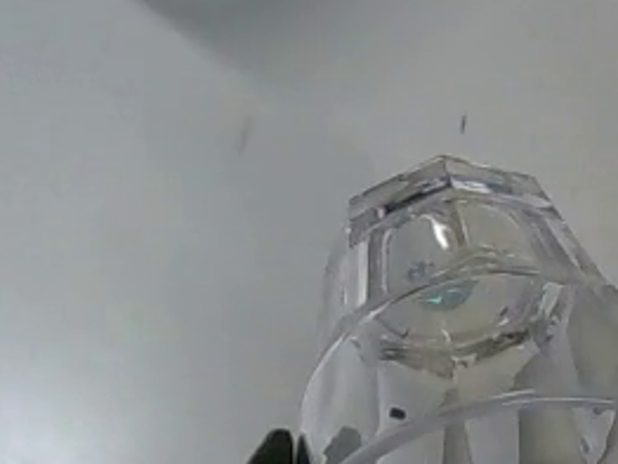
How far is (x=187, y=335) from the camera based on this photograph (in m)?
0.45

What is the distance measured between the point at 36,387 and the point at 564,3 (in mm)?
314

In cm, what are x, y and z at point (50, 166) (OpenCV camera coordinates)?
(-11.0, -2.7, 40.8)

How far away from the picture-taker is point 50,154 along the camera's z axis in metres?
0.41

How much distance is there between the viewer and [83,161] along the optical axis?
0.41m

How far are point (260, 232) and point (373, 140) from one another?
0.07 meters

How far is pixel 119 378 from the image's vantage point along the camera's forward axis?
440 mm

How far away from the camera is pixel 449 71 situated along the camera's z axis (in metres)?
0.45

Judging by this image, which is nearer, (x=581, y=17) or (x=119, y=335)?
(x=119, y=335)

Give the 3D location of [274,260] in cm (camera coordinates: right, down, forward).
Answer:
(-1.6, 1.4, 44.9)

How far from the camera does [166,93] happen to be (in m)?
0.41

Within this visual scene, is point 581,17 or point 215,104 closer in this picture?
point 215,104

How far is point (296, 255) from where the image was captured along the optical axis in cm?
45.2

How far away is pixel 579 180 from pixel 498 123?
2.33 inches

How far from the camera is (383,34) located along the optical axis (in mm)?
439

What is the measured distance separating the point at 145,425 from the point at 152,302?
63 millimetres

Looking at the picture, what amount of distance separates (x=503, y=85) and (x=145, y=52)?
0.17 meters

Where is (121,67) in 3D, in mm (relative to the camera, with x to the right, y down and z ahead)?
(-79, -69, 407)

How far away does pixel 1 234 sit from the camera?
16.07 inches

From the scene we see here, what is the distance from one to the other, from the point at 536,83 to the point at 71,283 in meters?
0.25
